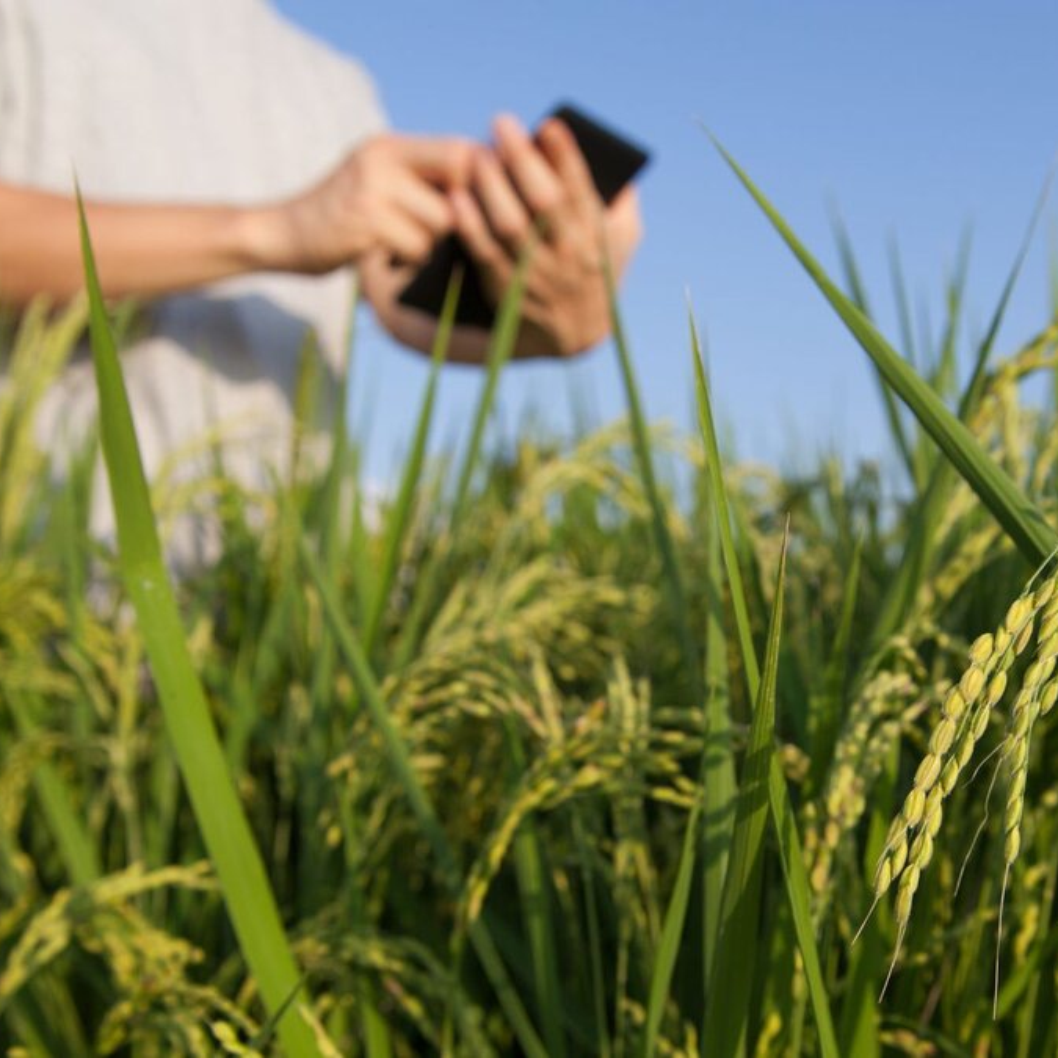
Distance between the point at <30, 21> and the black smartphone seen at <453, 254> please
Measure in mm. 323 mm
Depth reading at the point at <13, 96>? Measure in mm. 957 mm
So how far is the point at <113, 108> from the point at <47, 91>? Measure in mm. 40 mm
Guess how far the black smartphone seen at <453, 254> is from the lens. Measure in mm. 875 mm
what is distance of the point at <47, 91> to the camera
Measure in mm. 954 mm
